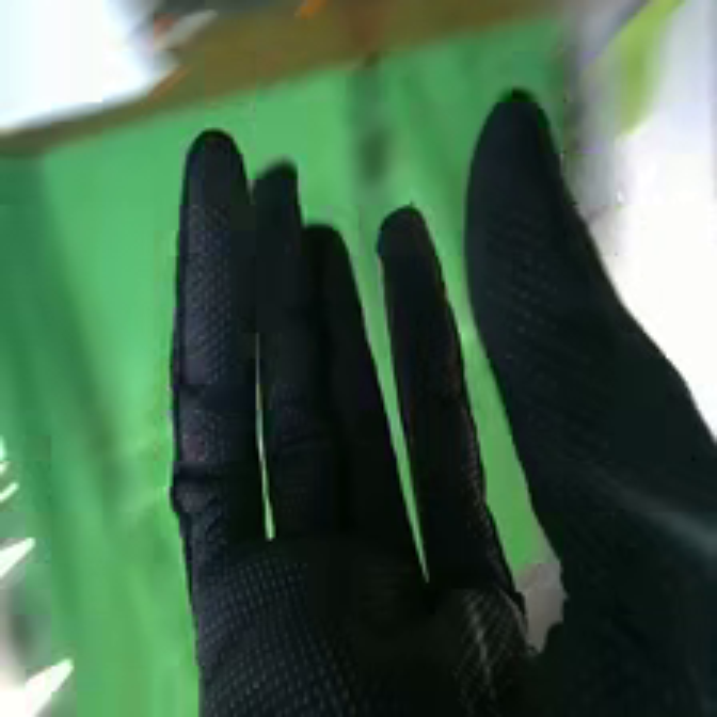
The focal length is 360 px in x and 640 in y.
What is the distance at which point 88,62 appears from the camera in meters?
0.263

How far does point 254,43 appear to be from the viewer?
303 millimetres

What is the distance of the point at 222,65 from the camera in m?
0.322

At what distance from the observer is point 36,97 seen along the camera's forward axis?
27.9cm

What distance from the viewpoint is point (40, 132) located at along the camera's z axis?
1.056ft

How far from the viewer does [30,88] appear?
26.6cm

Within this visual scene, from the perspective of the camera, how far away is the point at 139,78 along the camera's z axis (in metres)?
0.297

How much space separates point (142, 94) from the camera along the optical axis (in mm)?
322

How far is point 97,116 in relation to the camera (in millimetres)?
332
